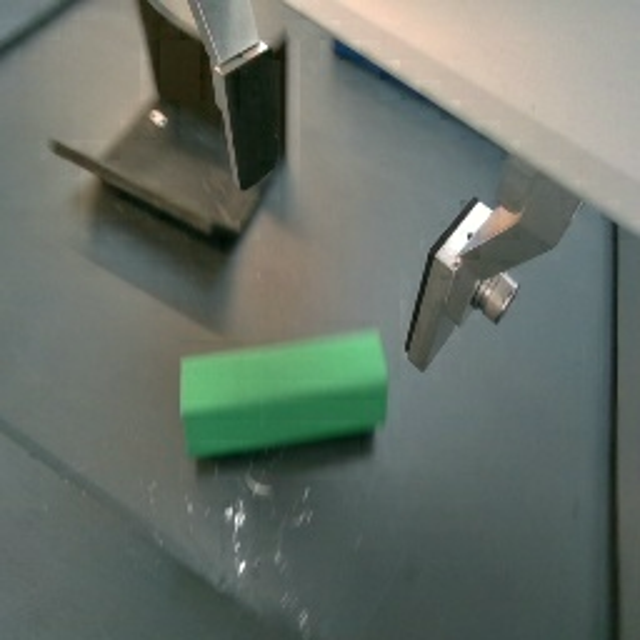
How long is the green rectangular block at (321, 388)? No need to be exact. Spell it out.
four inches
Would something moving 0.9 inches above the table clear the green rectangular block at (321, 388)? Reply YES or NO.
NO
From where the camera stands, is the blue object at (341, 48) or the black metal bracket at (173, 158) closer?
the black metal bracket
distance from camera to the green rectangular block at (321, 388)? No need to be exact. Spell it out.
seven inches
